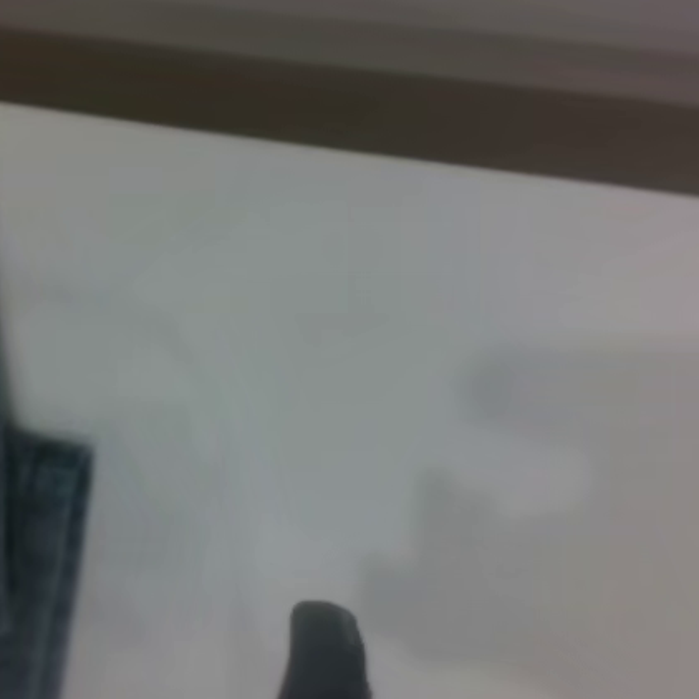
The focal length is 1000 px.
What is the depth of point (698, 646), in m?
0.34
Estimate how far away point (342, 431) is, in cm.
36.7
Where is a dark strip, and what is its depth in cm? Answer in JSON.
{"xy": [630, 143], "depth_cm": 38.1}
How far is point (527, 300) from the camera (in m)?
0.36
